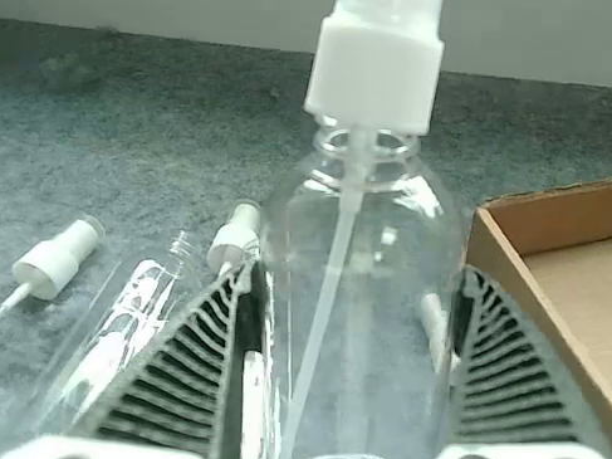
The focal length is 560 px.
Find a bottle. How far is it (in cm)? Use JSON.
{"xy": [152, 283], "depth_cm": 27.7}
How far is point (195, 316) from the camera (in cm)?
10.4
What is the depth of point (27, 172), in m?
0.335
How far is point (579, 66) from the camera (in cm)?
45.0
